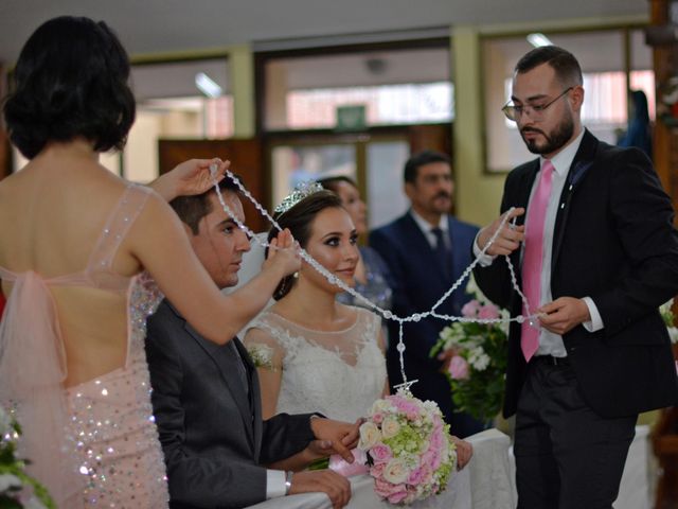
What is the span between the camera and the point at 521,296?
308 centimetres

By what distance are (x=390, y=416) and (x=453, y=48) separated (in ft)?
24.8

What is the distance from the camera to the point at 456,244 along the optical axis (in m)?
5.58

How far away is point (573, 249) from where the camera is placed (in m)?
2.93

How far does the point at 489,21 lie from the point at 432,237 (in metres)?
4.56

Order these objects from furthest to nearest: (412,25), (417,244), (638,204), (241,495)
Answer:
1. (412,25)
2. (417,244)
3. (638,204)
4. (241,495)

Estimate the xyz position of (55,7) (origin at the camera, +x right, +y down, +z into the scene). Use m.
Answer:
(-2.39, -2.08, 8.78)

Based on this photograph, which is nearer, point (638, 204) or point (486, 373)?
point (638, 204)

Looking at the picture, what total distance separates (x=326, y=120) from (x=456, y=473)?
7.67 metres

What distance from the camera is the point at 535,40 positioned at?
9.70 meters

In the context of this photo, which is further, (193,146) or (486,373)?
(193,146)

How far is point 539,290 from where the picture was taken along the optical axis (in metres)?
3.05

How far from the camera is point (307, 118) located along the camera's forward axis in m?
10.4

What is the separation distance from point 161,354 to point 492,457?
1254 millimetres

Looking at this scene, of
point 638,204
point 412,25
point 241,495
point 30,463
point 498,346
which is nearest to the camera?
point 30,463

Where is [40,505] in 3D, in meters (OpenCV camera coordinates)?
(-0.49, 0.41, 1.71)

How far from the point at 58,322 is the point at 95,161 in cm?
33

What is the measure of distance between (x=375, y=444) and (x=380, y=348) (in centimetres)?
98

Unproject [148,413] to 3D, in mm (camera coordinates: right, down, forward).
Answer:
(-395, 329, 2160)

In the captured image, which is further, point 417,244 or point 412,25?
point 412,25

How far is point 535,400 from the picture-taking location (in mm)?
3008

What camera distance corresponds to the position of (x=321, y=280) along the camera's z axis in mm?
3408

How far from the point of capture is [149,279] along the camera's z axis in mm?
2230
